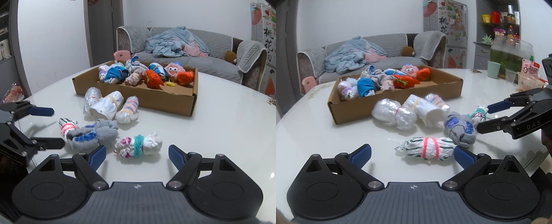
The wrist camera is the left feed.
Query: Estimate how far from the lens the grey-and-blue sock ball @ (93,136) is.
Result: 162 millimetres
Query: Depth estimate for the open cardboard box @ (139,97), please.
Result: 261 millimetres
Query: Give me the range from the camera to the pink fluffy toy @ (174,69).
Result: 362 millimetres
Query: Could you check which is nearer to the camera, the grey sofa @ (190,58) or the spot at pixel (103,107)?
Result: the spot at pixel (103,107)
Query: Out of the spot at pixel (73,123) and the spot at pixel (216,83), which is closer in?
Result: the spot at pixel (73,123)
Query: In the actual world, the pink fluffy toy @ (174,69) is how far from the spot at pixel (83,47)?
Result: 1432 millimetres
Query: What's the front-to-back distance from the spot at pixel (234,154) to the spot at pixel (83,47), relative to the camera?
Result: 1163 millimetres
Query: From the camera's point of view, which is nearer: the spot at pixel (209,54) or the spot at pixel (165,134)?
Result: the spot at pixel (165,134)
